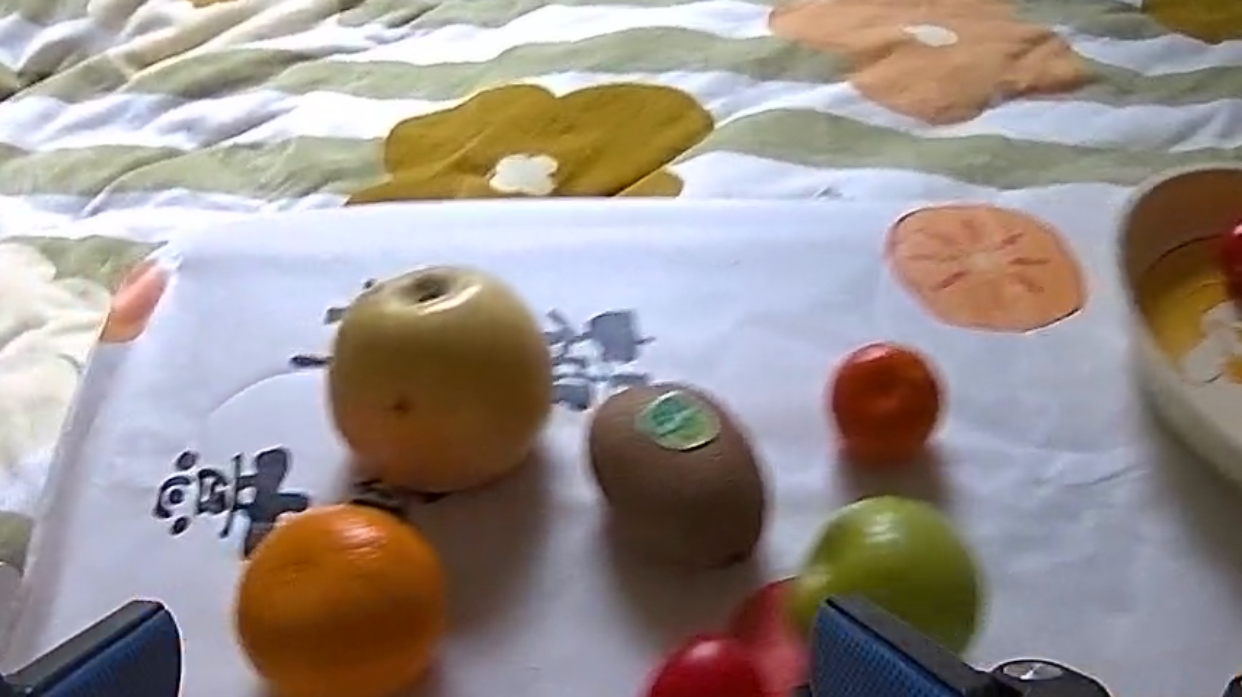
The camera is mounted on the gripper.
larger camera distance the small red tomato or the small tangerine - the small tangerine
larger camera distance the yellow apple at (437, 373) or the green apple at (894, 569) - the yellow apple
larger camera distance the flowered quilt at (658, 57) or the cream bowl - the flowered quilt
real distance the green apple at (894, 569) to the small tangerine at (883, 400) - 3.2 inches
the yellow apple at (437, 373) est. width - 2.8 inches
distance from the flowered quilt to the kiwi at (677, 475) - 25.9 inches
